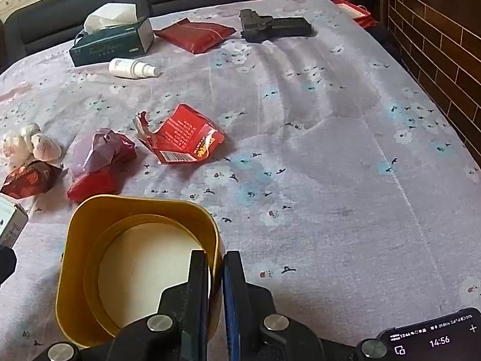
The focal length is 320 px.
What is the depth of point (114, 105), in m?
0.404
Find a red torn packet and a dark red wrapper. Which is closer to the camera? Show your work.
Red torn packet: at (184, 135), depth ≈ 30.1 cm
Dark red wrapper: at (29, 179), depth ≈ 25.7 cm
Compare the depths: 25.7 < 30.1
Answer: dark red wrapper
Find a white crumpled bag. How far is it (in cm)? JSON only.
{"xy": [27, 143], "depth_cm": 34.1}
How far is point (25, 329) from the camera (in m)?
0.188
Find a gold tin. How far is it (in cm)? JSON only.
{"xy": [138, 265], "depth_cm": 13.3}
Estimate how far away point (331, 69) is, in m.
0.365
